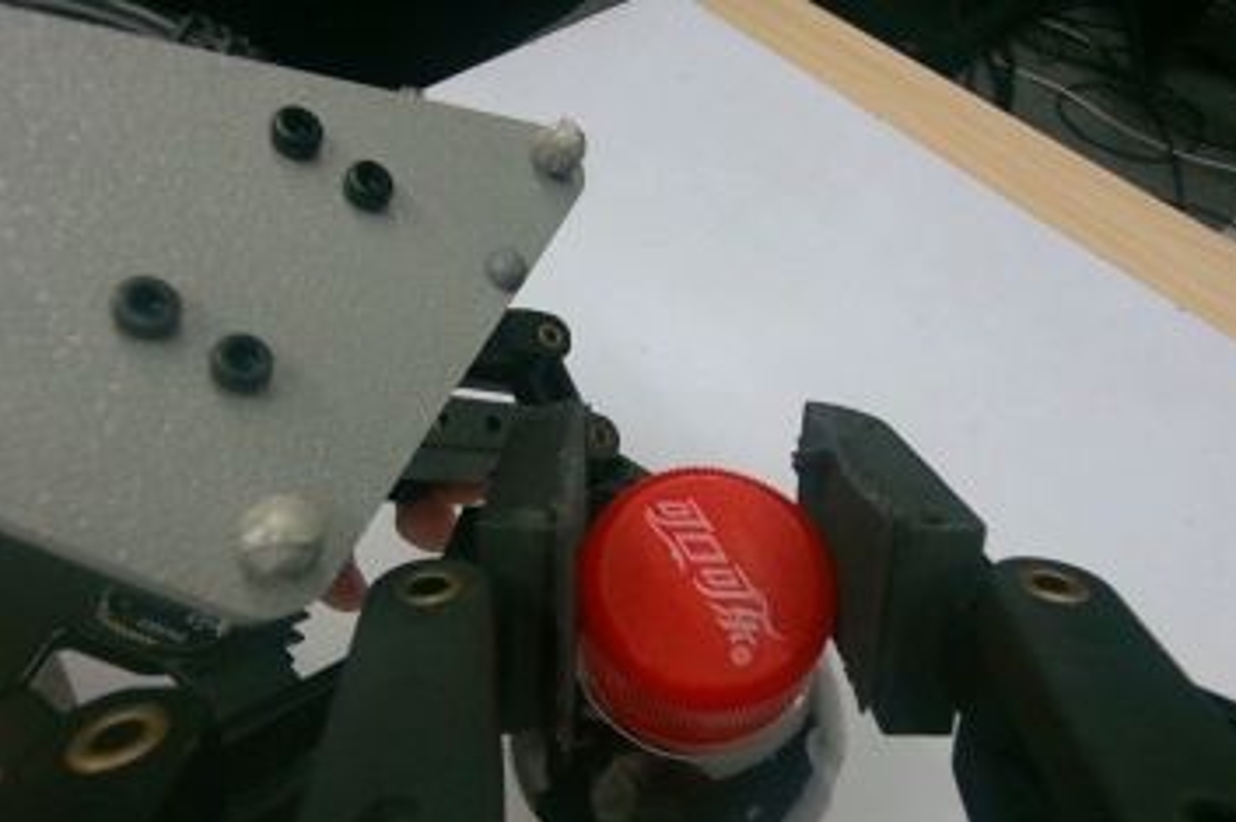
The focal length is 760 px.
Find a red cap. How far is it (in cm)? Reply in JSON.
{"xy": [709, 606], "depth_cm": 9.0}
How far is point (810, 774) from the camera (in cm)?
12.1
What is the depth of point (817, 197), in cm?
42.7
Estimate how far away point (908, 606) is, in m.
0.087
